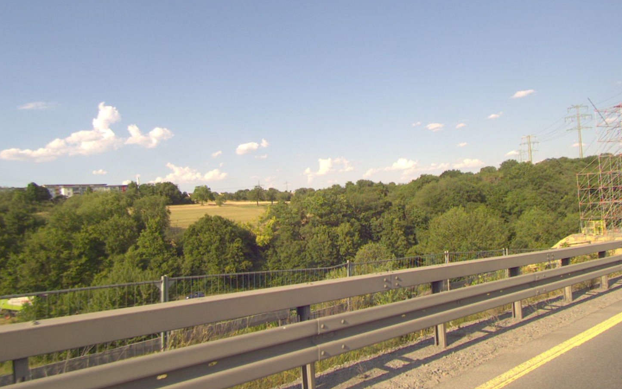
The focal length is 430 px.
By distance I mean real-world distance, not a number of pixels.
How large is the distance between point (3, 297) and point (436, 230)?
242ft

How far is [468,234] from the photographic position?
61212mm

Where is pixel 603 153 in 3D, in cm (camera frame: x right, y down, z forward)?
(3908, -525, 5848)

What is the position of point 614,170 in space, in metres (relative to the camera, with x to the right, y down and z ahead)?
(41.31, -3.01, 59.45)

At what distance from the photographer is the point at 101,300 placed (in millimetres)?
41594

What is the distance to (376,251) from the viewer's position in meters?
59.0

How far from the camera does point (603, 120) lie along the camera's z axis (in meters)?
58.2

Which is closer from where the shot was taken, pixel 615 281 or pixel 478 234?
pixel 615 281

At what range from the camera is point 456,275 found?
57.7m

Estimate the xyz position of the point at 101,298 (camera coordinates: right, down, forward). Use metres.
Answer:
(-20.72, 9.95, 41.55)

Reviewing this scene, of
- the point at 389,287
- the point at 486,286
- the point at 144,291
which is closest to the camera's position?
the point at 486,286

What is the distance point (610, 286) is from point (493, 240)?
2069 inches

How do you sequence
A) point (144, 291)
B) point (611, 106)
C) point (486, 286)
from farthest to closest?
point (611, 106) > point (144, 291) > point (486, 286)

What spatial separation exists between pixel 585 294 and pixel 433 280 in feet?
178

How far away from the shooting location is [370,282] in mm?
56006

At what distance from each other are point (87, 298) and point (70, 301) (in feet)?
5.06

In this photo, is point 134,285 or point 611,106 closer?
point 134,285

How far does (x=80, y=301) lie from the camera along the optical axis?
4527 centimetres

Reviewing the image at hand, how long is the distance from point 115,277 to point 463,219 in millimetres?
45829

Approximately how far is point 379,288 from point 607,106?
1499 inches

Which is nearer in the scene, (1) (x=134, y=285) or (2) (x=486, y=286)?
(2) (x=486, y=286)

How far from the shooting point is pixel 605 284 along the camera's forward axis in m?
8.84

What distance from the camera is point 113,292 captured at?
41824 mm
